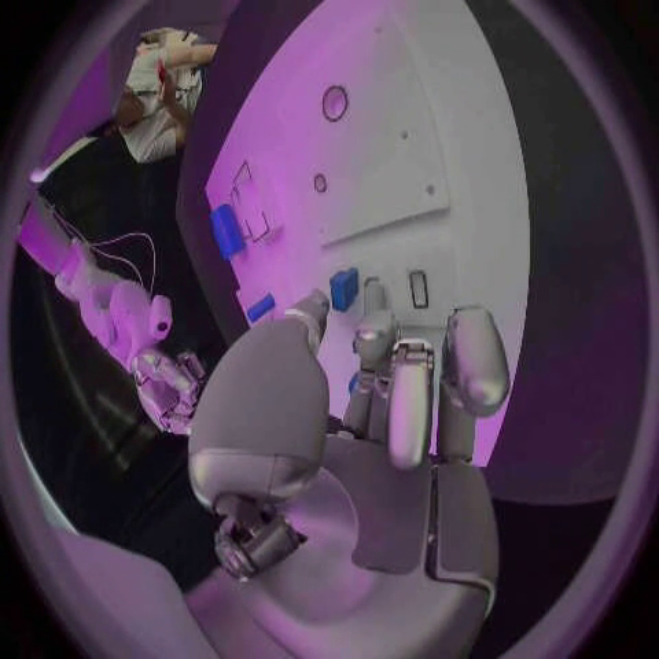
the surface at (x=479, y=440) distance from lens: 6 inches
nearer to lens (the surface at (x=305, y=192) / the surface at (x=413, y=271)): the surface at (x=413, y=271)
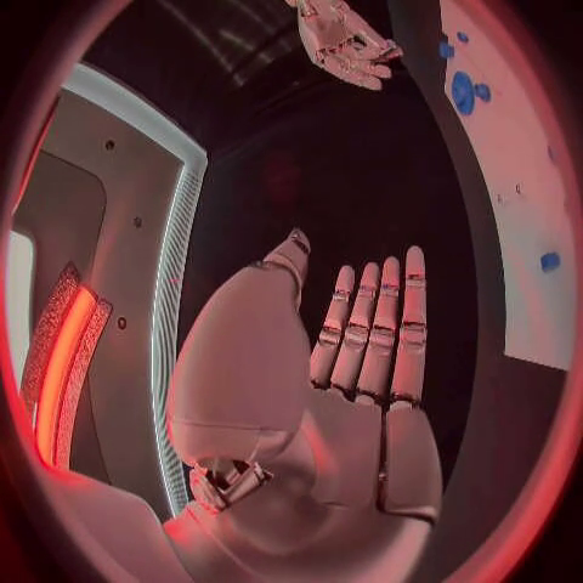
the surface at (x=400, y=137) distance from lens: 22 inches
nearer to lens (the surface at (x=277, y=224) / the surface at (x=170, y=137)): the surface at (x=277, y=224)
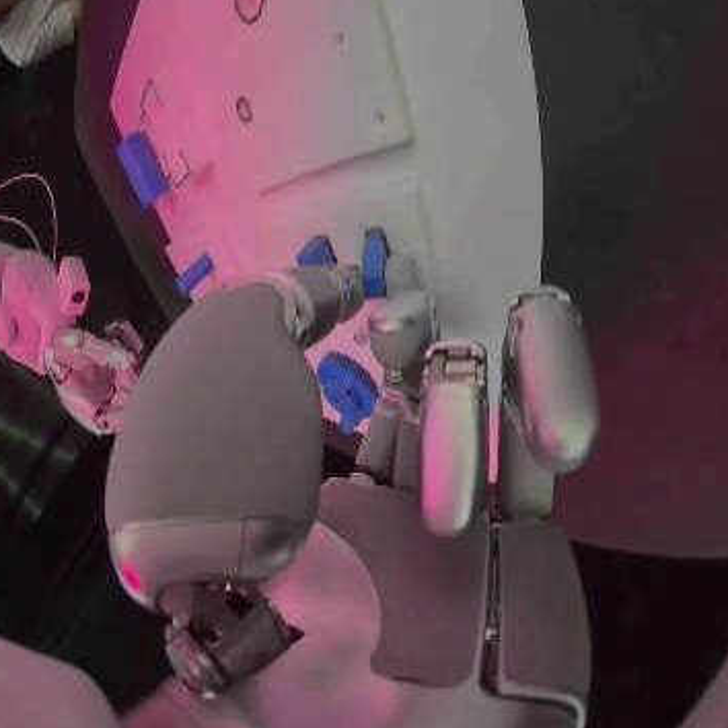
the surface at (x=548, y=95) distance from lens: 3 inches
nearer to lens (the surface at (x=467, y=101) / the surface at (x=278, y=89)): the surface at (x=467, y=101)
